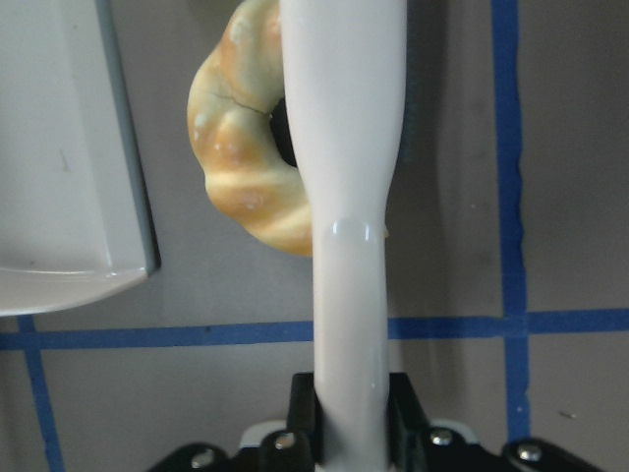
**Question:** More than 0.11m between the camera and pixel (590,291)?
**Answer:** Yep

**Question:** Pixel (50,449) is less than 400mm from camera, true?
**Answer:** Yep

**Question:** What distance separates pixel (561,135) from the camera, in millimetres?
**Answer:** Roughly 178mm

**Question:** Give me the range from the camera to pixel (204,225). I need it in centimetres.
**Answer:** Roughly 20.8cm

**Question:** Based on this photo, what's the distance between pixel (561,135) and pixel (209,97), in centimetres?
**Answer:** Roughly 13.8cm

